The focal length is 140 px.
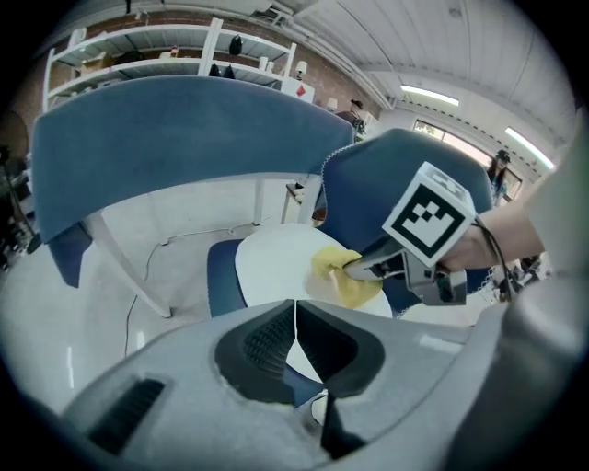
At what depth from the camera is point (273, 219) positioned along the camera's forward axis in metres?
1.25

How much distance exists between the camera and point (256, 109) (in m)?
0.22

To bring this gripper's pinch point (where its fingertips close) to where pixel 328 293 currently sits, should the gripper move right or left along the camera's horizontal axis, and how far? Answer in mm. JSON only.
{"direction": "right", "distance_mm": 62}

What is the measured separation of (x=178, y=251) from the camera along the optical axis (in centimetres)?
73.4

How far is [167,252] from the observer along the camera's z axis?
700 mm

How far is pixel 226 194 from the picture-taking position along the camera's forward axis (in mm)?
1403

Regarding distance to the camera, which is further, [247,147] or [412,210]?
[247,147]

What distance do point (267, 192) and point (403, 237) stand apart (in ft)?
5.46

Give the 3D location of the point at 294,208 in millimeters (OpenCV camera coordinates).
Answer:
(-6, -250, 1421)

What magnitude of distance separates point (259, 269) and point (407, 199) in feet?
0.92

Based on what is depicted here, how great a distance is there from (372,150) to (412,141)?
112 mm

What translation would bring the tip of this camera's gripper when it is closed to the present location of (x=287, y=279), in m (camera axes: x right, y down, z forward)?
(-0.025, 0.047, 0.177)

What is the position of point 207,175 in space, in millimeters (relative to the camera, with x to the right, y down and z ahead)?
(-175, -114, 238)

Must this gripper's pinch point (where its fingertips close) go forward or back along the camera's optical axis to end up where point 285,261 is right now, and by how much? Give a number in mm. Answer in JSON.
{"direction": "forward", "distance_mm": 214}

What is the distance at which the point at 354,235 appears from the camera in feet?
1.27

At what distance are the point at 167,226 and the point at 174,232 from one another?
0.11 meters

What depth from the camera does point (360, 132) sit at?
247.1 cm

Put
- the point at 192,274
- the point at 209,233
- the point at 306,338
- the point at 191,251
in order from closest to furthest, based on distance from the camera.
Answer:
the point at 306,338 < the point at 192,274 < the point at 191,251 < the point at 209,233

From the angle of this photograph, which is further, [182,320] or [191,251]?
[191,251]

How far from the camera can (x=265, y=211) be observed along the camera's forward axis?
4.323 feet

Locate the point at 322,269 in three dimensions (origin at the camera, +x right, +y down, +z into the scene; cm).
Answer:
(5.1, 6.9, 25.4)

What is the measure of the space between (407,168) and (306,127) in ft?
0.89

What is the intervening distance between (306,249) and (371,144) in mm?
347

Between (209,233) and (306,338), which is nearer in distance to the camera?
(306,338)

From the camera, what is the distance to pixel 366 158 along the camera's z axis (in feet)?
1.09

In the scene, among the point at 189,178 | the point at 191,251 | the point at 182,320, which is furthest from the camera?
the point at 191,251

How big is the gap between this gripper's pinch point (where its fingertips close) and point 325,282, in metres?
0.21
